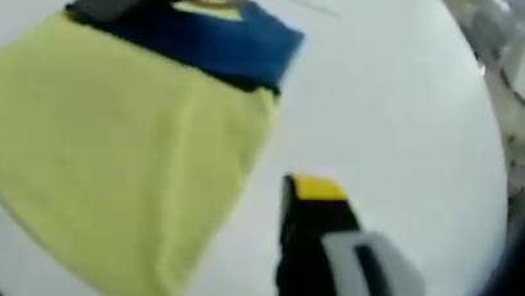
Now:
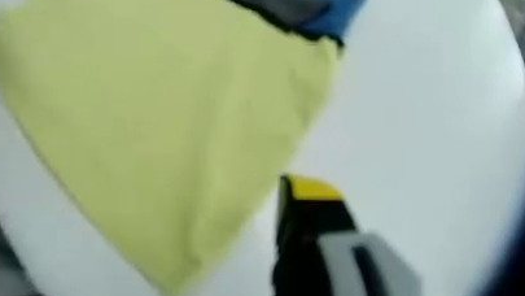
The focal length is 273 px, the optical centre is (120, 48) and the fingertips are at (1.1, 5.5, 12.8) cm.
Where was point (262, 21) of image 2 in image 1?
[202, 77]
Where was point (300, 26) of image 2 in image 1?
[237, 79]
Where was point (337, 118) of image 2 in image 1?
[277, 160]
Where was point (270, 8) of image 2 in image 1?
[209, 63]
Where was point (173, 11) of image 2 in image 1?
[119, 73]
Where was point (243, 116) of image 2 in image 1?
[189, 168]
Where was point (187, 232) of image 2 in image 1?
[152, 268]
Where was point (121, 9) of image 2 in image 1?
[71, 74]
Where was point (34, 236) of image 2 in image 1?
[12, 278]
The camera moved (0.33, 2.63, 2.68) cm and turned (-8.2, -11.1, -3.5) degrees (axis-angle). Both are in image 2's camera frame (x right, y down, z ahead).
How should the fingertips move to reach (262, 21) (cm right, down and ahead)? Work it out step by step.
Match in image 1: (202, 77)
Lens distortion: too large to triangulate
Depth by eye ≈ 24.8 cm
Right of the camera ≈ 14.3 cm
Down from the camera ≈ -2.8 cm
Offset = (right, down, depth) - fingertips = (14.3, -2.8, 24.8) - (1.1, 5.5, 12.8) = (13.2, -8.3, 12.0) cm
Is that point where the fingertips would close? no
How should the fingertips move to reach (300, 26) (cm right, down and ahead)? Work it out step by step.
Match in image 1: (237, 79)
Lens distortion: too large to triangulate
Depth by eye ≈ 22.3 cm
Right of the camera ≈ 17.4 cm
Down from the camera ≈ -2.2 cm
Offset = (right, down, depth) - fingertips = (17.4, -2.2, 22.3) - (1.1, 5.5, 12.8) = (16.3, -7.7, 9.5) cm
Is that point where the fingertips would close? no
